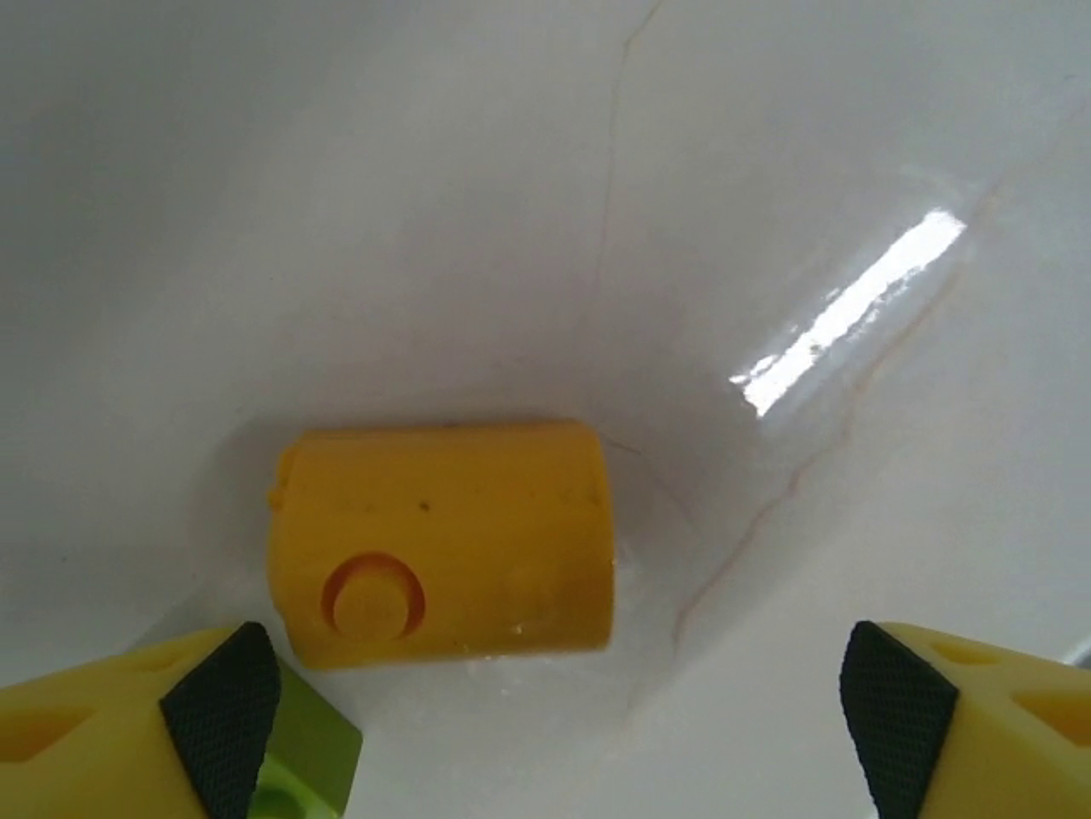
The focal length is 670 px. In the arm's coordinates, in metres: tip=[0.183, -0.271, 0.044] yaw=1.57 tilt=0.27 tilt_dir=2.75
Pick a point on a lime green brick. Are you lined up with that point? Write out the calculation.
Lime green brick: at (304, 760)
Where the gripper would land: (557, 657)
Gap right in the picture ≈ -0.040 m
Gap up in the picture ≈ -0.025 m
Picture right, in the arm's axes = (cos(yaw), sin(yaw)) = (cos(1.57), sin(1.57)) = (0.001, 1.000)
Picture up, in the arm's axes = (-sin(yaw), cos(yaw)) = (-1.000, 0.001)
Move = gap right × picture right + gap up × picture up = -0.040 × (0.001, 1.000) + (-0.025) × (-1.000, 0.001) = (0.025, -0.040) m
Goal = tip + move = (0.183, -0.271) + (0.025, -0.040) = (0.208, -0.311) m
Distance to move = √(0.025² + (-0.040)²) = 0.047 m
Lined up (within 0.02 m)? 0.047 ≥ 0.02, so no
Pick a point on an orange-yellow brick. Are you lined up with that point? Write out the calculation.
Orange-yellow brick: at (440, 543)
Where the gripper would land: (557, 657)
Gap right in the picture ≈ -0.015 m
Gap up in the picture ≈ 0.018 m
Picture right, in the arm's axes = (cos(yaw), sin(yaw)) = (cos(1.57), sin(1.57)) = (0.001, 1.000)
Picture up, in the arm's axes = (-sin(yaw), cos(yaw)) = (-1.000, 0.001)
Move = gap right × picture right + gap up × picture up = -0.015 × (0.001, 1.000) + 0.018 × (-1.000, 0.001) = (-0.018, -0.015) m
Goal = tip + move = (0.183, -0.271) + (-0.018, -0.015) = (0.165, -0.286) m
Distance to move = √((-0.018)² + (-0.015)²) = 0.023 m
Lined up (within 0.02 m)? 0.023 ≥ 0.02, so no
